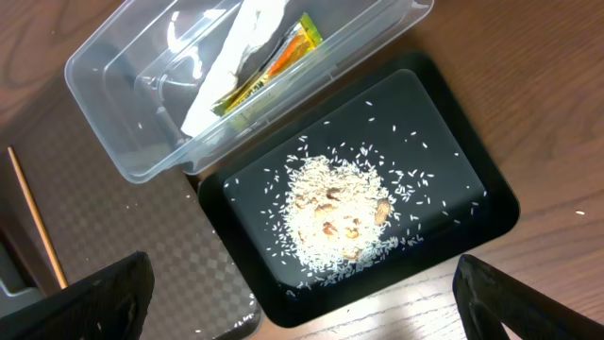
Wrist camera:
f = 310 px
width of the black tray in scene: 19.9 centimeters
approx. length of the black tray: 28.4 centimeters
